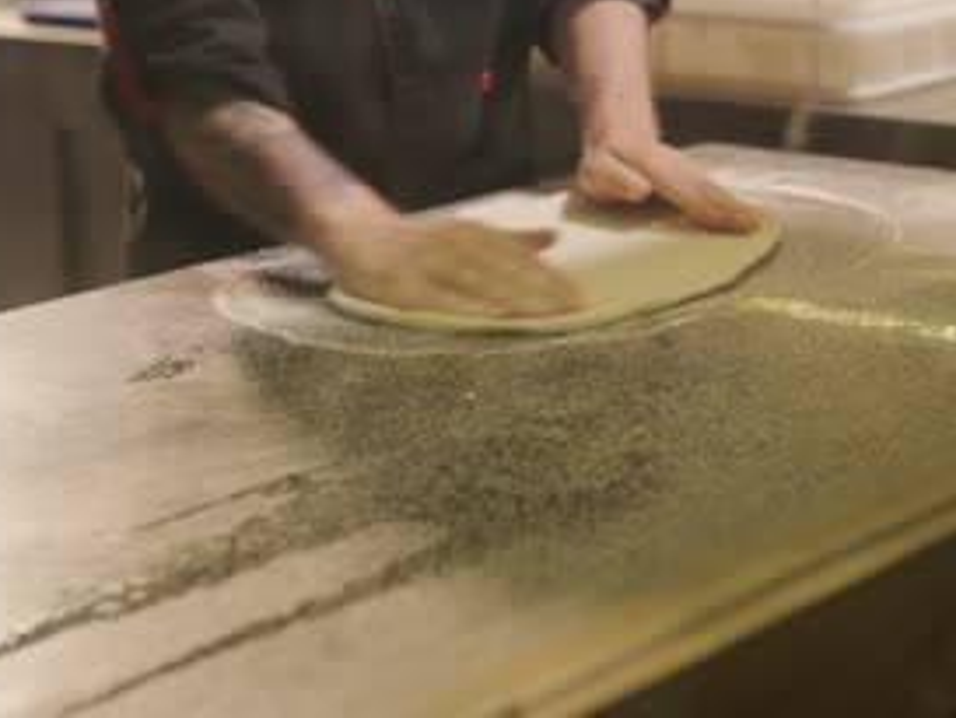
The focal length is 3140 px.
how long the pizza dough at (597, 264) is, in m?
Answer:
Probably 0.31 m.
Checking: how far is the pizza dough at (597, 264) from my camera right now, in m?
Answer:
It's 2.12 m away.
